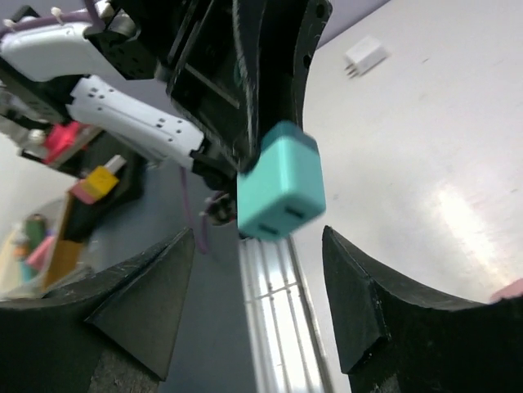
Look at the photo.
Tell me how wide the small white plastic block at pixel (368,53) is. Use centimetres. Something like 5.5 centimeters.
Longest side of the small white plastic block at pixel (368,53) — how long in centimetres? Looks like 7.8 centimeters.
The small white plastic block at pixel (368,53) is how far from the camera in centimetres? Depth: 58.2 centimeters.
